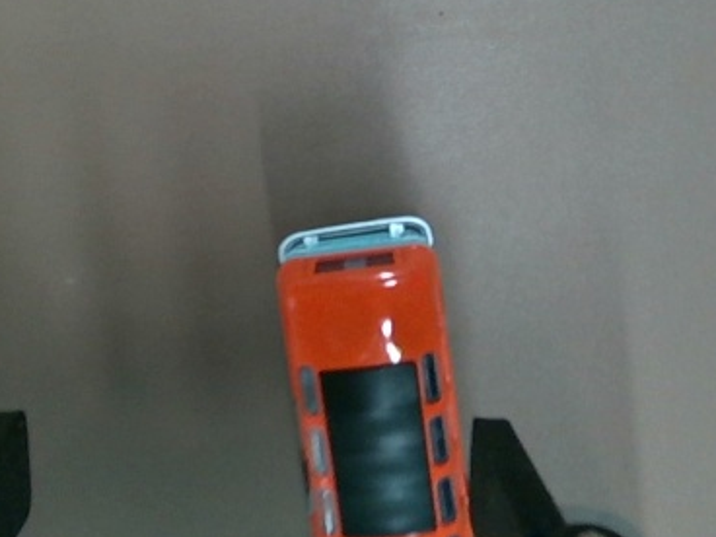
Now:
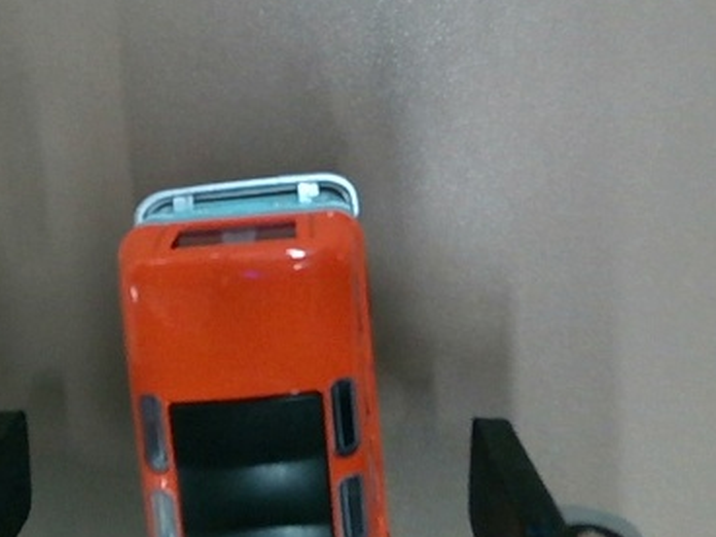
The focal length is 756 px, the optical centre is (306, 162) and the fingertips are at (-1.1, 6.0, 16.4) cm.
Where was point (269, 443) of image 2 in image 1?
[383, 394]
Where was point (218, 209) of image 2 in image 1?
[337, 244]
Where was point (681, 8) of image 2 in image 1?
[662, 86]
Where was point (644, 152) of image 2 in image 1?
[640, 191]
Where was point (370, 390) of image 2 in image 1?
[446, 361]
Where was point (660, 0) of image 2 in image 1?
[645, 81]
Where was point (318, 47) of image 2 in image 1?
[398, 127]
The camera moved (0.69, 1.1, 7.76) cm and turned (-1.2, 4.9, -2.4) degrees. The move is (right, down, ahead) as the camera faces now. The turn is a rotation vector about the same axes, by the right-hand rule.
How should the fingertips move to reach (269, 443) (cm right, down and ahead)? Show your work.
Same point in image 1: (383, 394)
Lens distortion: small
Without the rotation = (383, 394) rotated by (1.2, -4.9, 2.4) degrees = (308, 377)
Parallax in y = 377 - 443 = -66 px
Pixels from centre = 377 - 162 = 215 px
Depth = (focal length * move down - pixels from centre * move ahead) / parallax = (756 * 1.1 - 215 * 7.76) / (-66) = (831.6 - 1668.4) / (-66) = -836.8 / (-66) = 12.7 cm
Right of the camera = (x - centre x) * depth / focal length = (269 - 306) * 12.7 / 756 = -0.6 cm
Down from the camera = (y - centre y) * depth / focal length = (443 - 162) * 12.7 / 756 = 4.7 cm
From the fingertips = (right, down, depth) - fingertips = (-0.6, 4.7, 12.7) - (-1.1, 6.0, 16.4) = (0.5, -1.3, -3.7) cm
Between the fingers? maybe
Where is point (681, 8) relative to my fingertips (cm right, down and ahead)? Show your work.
Same point in image 1: (662, 86)
Lens distortion: small
Without the rotation = (662, 86) rotated by (1.2, -4.9, 2.4) degrees = (590, 86)
Parallax in x = 590 - 681 = -91 px
Pixels from centre = 590 - 306 = 284 px
Depth = (focal length * move right - pixels from centre * move ahead) / parallax = (756 * 0.69 - 284 * 7.76) / (-91) = (521.64 - 2203.84) / (-91) = -1682.2 / (-91) = 18.5 cm
Right of the camera = (x - centre x) * depth / focal length = (681 - 306) * 18.5 / 756 = 9.2 cm
Down from the camera = (y - centre y) * depth / focal length = (8 - 162) * 18.5 / 756 = -3.8 cm
From the fingertips = (right, down, depth) - fingertips = (9.2, -3.8, 18.5) - (-1.1, 6.0, 16.4) = (10.3, -9.8, 2.1) cm
Between the fingers? no
